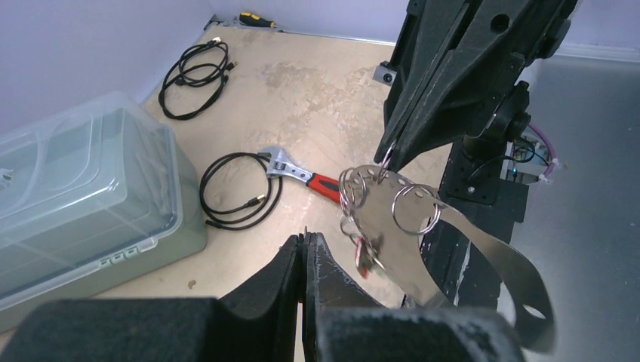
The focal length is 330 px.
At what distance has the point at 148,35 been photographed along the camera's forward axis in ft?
2.576

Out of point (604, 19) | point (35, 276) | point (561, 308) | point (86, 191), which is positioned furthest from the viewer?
point (604, 19)

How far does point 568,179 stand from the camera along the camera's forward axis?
1.589 feet

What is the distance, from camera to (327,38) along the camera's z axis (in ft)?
2.565

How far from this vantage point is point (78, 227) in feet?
1.302

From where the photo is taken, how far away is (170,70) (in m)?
0.818

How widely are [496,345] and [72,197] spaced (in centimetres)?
46.2

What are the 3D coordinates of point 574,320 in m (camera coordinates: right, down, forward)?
(0.307, 0.169, 0.394)

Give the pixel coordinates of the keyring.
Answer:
(483, 245)

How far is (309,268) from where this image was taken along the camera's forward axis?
0.101m

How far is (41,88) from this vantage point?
62.4 centimetres

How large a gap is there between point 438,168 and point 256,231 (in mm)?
322

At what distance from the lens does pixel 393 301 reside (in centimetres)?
45.2

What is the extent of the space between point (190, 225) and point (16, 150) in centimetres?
24.6

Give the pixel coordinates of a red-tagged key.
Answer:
(362, 259)

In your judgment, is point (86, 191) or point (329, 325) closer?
point (329, 325)

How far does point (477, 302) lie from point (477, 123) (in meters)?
0.322

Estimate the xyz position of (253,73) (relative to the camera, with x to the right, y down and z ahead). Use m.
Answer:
(-0.167, -0.256, 0.764)

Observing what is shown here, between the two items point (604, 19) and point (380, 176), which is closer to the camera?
point (380, 176)
